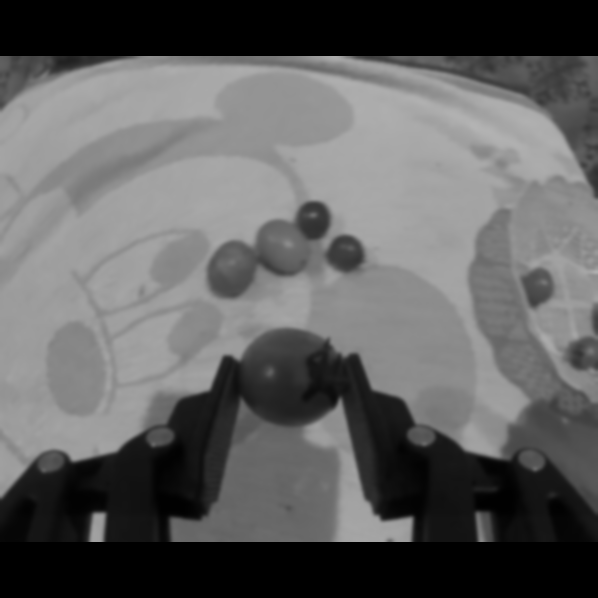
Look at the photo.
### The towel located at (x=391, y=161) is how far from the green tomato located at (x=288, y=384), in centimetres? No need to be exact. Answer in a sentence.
The straight-line distance between the green tomato located at (x=288, y=384) and the towel located at (x=391, y=161) is 29 centimetres.

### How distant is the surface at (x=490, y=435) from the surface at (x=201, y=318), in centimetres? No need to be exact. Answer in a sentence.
The direct distance between the surface at (x=201, y=318) and the surface at (x=490, y=435) works out to 23 centimetres.

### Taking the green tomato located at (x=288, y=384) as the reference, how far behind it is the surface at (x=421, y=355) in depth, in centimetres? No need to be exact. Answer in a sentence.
Behind the green tomato located at (x=288, y=384), at a greater camera distance, sits the surface at (x=421, y=355), by 16 centimetres.

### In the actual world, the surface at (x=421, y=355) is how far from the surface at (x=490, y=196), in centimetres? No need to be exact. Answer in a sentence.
The distance of the surface at (x=421, y=355) from the surface at (x=490, y=196) is about 18 centimetres.

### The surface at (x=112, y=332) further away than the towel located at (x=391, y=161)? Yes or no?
no

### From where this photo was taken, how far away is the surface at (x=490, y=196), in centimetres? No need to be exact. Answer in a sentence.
From the lens, the surface at (x=490, y=196) is about 32 centimetres away.

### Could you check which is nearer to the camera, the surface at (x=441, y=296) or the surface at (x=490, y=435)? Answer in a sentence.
In the comparison between the surface at (x=441, y=296) and the surface at (x=490, y=435), the closer to the camera is the surface at (x=490, y=435).

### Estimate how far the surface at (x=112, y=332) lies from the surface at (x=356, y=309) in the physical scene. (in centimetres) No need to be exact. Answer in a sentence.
The distance separating the surface at (x=356, y=309) and the surface at (x=112, y=332) is roughly 19 centimetres.

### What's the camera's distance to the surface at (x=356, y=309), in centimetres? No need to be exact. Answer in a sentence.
As far as I can tell, the surface at (x=356, y=309) is 28 centimetres from the camera.

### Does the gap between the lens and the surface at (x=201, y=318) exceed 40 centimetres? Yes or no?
no

